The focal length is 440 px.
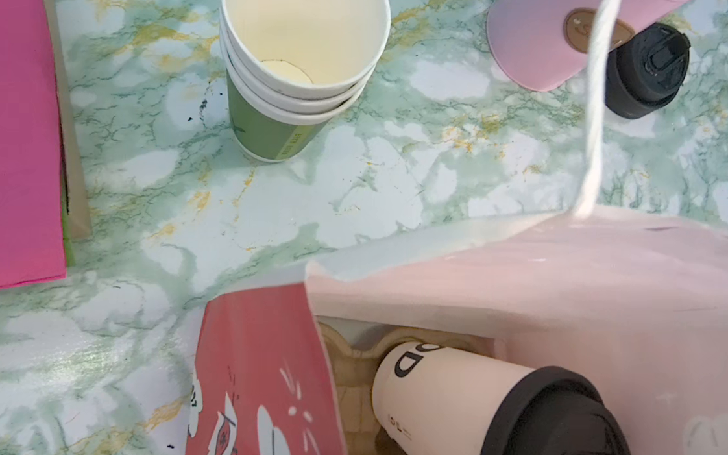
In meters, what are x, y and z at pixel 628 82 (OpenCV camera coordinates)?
(0.266, -0.138, 0.482)

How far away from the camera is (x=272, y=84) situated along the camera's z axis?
221 millimetres

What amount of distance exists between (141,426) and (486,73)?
0.42 m

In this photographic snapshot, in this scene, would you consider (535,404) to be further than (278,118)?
No

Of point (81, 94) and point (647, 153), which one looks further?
point (647, 153)

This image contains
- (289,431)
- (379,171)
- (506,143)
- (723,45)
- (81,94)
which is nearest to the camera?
(289,431)

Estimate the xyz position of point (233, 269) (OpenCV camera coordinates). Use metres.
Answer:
(-0.100, 0.029, 0.322)

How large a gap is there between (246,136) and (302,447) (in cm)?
24.9

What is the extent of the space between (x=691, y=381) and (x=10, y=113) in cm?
38.2

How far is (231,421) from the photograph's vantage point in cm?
14.0

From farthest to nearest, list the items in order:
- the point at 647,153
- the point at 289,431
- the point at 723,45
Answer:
the point at 723,45, the point at 647,153, the point at 289,431

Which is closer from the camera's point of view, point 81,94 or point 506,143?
point 81,94

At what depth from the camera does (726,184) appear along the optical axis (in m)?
0.56

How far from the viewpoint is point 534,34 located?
0.42 metres

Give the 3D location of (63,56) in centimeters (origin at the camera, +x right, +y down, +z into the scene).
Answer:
(-22.0, -11.7, 29.9)

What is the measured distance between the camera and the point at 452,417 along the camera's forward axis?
0.23m

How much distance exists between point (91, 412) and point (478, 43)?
451mm

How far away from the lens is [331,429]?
0.252 feet

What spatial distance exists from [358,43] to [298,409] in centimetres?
21.2

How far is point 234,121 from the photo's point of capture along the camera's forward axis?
30.2 cm

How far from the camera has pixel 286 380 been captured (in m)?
0.10

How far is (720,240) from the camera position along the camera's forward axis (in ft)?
0.42

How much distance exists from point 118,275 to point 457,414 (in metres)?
0.24
